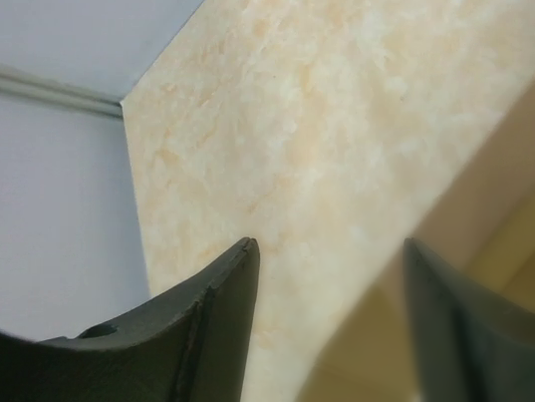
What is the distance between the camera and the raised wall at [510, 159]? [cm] 20.3 centimetres
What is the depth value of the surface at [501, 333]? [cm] 6.5 centimetres
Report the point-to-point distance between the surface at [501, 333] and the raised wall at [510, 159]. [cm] 16.8 centimetres
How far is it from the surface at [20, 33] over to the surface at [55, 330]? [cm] 39.6 centimetres
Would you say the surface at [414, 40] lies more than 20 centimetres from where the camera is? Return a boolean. True
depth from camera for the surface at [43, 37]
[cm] 63.6 centimetres
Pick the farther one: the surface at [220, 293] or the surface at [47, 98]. The surface at [47, 98]
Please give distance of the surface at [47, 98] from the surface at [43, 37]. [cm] 11.0 centimetres
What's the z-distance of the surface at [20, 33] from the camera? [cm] 62.4 centimetres
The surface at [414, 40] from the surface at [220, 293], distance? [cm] 32.6 centimetres
